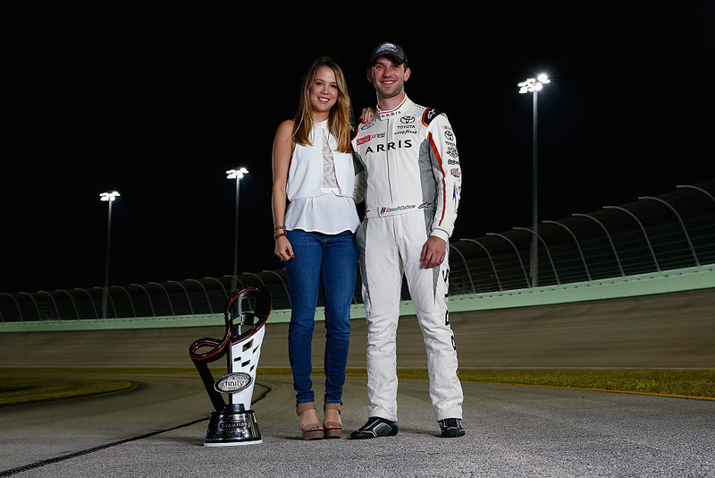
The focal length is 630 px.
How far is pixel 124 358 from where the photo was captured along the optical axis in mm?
32969

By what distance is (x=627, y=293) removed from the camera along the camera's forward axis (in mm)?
19234

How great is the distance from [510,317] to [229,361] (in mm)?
19591

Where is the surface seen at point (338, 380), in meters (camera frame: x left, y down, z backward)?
(0.12, 0.88, -3.93)

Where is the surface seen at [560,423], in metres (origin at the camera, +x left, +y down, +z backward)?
(-1.29, 1.17, -4.02)

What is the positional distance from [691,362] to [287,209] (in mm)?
13872

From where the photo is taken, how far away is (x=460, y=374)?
1553cm

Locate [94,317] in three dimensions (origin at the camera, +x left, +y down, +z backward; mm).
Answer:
(15772, 4686, -37875)

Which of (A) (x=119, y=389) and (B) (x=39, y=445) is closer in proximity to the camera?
(B) (x=39, y=445)

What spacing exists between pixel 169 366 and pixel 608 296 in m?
20.9

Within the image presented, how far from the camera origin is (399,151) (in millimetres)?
4191

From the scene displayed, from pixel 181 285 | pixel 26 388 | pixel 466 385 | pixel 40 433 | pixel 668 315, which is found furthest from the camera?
pixel 181 285

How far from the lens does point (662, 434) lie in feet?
10.8

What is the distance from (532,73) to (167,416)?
23.6 meters

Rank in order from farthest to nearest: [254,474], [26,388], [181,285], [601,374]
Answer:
1. [181,285]
2. [26,388]
3. [601,374]
4. [254,474]

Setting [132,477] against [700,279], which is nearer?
[132,477]

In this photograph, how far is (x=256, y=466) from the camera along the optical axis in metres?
2.70

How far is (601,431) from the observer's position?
139 inches

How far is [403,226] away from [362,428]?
1.28 m

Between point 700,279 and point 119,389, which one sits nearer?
point 119,389

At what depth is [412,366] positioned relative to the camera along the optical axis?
839 inches

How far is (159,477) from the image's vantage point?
2510 mm

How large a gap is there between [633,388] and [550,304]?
13.6 m
